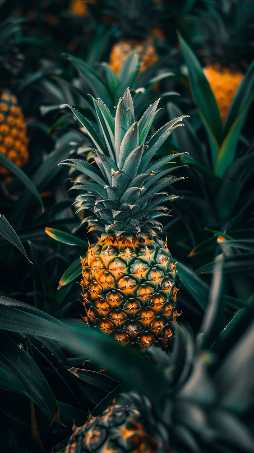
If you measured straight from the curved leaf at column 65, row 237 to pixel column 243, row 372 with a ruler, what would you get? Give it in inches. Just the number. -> 12.0
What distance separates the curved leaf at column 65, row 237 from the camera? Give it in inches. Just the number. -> 19.1
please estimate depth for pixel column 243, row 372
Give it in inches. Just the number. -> 9.4
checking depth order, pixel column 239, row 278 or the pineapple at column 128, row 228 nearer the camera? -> pineapple at column 128, row 228
